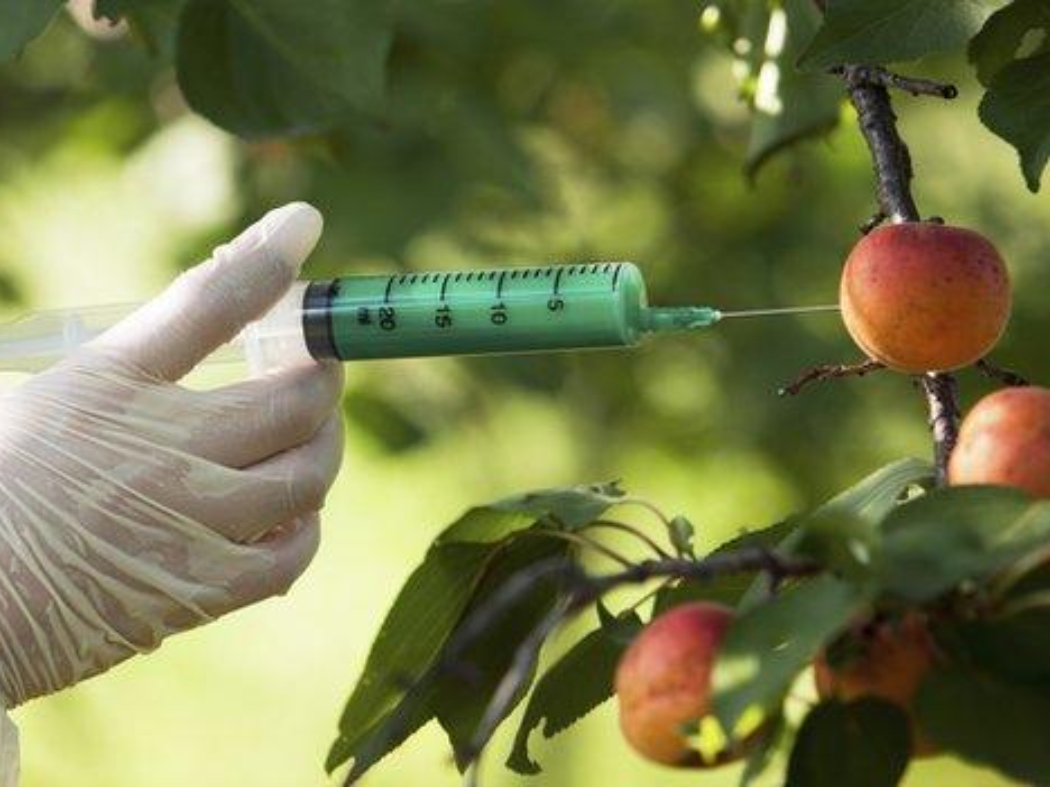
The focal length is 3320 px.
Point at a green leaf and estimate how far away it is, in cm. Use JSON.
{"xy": [447, 606], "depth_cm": 77.9}
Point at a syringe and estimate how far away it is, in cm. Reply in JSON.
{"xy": [395, 317], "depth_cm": 90.8}
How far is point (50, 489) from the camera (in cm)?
91.5
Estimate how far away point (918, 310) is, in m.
0.76
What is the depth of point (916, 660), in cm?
64.1
